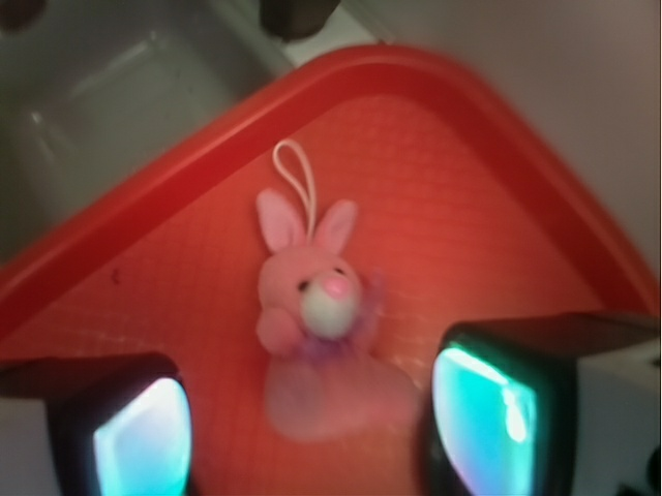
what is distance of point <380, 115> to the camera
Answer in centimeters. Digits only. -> 16.5
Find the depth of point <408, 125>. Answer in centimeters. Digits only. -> 16.4
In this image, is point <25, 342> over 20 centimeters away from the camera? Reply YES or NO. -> NO
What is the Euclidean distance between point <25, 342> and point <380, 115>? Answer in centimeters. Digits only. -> 18.7
